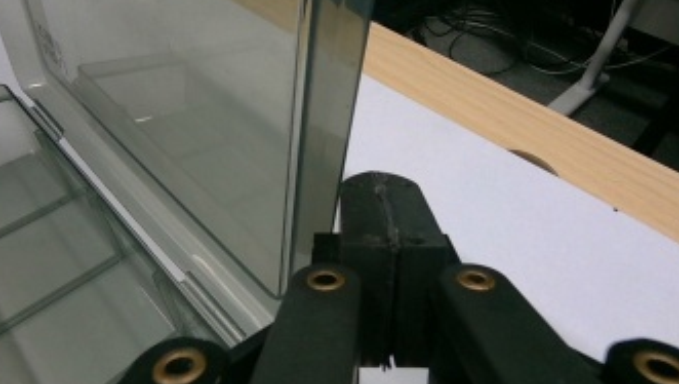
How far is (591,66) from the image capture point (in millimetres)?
1405

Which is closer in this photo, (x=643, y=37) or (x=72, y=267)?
(x=72, y=267)

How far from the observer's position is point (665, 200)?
10.86 inches

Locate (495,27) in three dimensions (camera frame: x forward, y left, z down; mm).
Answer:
(1729, -610, -642)

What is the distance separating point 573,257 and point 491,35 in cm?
168.3

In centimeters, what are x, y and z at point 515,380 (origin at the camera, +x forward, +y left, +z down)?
(5.1, -2.0, 2.2)

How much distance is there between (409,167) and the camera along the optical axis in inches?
9.70

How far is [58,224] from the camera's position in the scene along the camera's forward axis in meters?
0.204

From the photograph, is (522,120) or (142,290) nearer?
(142,290)

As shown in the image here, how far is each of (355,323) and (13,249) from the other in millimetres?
196

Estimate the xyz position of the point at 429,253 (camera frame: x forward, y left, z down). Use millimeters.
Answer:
(77, -16, 11)

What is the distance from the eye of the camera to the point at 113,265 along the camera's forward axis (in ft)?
0.627

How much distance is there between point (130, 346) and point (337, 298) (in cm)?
13.6

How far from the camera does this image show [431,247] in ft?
0.253

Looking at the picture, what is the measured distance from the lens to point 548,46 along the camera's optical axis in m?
1.643

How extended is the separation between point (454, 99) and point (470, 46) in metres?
1.442

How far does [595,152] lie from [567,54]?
1.538 m

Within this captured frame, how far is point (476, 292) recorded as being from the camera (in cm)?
6.8

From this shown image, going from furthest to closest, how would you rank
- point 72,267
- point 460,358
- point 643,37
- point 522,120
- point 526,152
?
point 643,37, point 522,120, point 526,152, point 72,267, point 460,358

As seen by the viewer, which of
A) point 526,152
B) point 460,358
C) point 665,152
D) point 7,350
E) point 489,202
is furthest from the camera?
point 665,152

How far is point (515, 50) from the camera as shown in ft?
5.351

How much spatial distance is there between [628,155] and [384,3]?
137.2 cm

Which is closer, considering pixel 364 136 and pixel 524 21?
pixel 364 136
